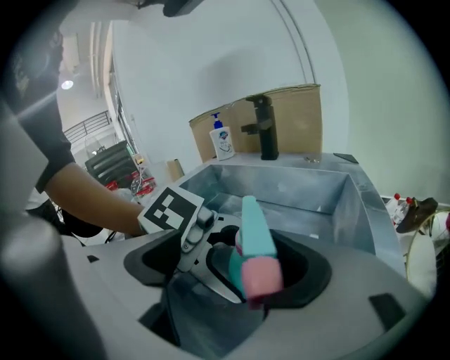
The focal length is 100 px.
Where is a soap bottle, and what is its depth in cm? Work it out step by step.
Location: (221, 137)
Edge pixels: (211, 138), (230, 133)
Size in pixels = sqrt((230 - 211)**2 + (138 - 133)**2) = 20 px
Actual size ~ 7.1 cm
Depth = focal length * actual size / size in pixels = 100 * 7.1 / 20 = 35.5 cm
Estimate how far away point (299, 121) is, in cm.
25.9
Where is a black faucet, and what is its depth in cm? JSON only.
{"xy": [261, 126], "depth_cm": 18.7}
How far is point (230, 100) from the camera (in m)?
0.39
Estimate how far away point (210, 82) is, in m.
0.38
